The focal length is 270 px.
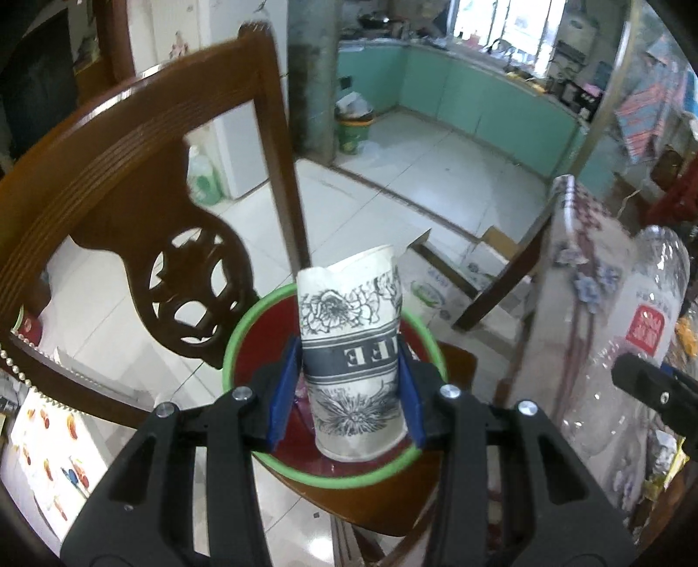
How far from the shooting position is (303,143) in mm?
1591

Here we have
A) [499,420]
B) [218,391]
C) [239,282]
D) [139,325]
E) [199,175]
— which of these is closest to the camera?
[499,420]

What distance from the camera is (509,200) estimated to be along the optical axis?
1.607 meters

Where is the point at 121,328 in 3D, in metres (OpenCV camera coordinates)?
(-1.048, 0.252, 0.900)

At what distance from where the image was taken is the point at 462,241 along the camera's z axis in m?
1.322

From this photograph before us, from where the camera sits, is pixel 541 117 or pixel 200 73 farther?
pixel 541 117

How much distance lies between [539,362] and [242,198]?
151.9 cm

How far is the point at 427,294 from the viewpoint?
1.048 metres

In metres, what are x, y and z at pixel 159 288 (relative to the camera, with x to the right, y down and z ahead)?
(-0.191, 0.015, 0.223)

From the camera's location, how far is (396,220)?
4.467ft

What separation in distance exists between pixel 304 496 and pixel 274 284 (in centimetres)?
86.3

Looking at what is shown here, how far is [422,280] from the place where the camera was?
40.53 inches

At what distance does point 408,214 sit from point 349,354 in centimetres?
138.5

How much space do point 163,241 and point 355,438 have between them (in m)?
0.241

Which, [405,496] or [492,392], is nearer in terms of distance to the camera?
[405,496]

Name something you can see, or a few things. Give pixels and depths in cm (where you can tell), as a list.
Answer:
- red square (648,325)
- paper cup (352,362): 9.7 cm

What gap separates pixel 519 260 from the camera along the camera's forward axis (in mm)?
669

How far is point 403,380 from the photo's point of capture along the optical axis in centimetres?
9.2
